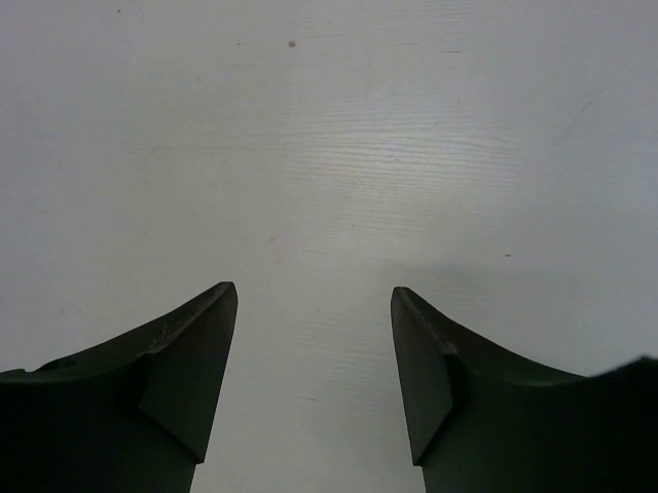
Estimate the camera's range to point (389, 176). 0.345m or so.
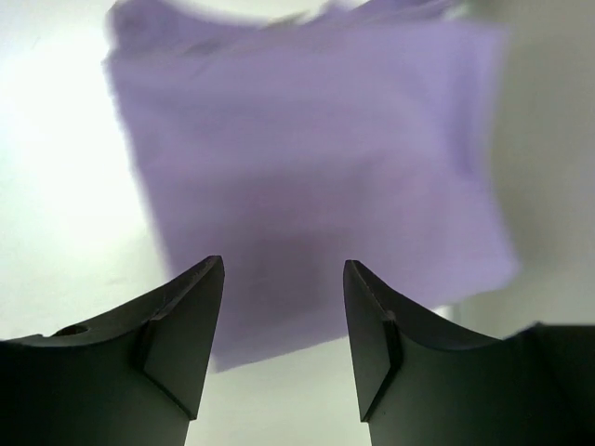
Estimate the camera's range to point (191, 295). 0.107m or so.
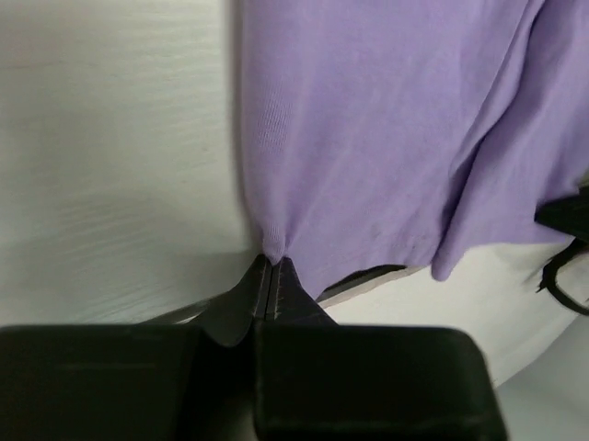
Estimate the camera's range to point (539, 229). 0.245m or so.
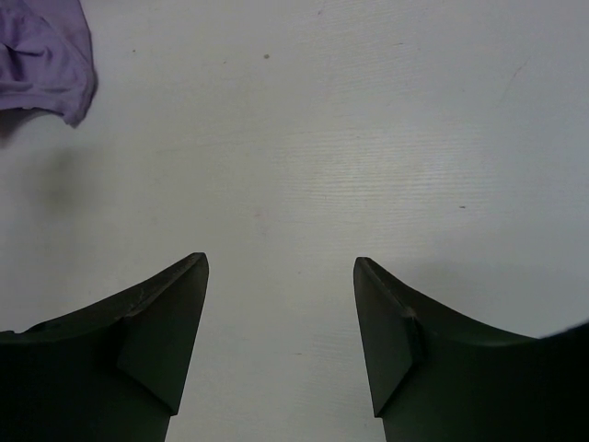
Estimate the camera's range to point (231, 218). 0.406m or so.
